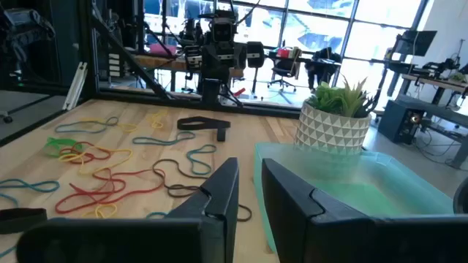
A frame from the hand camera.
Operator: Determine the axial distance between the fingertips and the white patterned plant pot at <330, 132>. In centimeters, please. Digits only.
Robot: 30.5
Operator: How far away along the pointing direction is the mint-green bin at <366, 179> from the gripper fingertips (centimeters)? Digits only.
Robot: 29.5
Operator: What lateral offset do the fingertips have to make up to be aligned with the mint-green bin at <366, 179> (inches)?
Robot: right: 9.6
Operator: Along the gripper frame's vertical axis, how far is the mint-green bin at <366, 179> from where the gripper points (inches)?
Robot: down: 7.5
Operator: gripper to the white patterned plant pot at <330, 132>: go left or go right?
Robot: right
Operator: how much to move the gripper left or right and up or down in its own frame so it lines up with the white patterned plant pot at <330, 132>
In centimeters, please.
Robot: right: 16.6; down: 9.9
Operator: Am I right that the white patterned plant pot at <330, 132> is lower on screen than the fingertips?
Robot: no
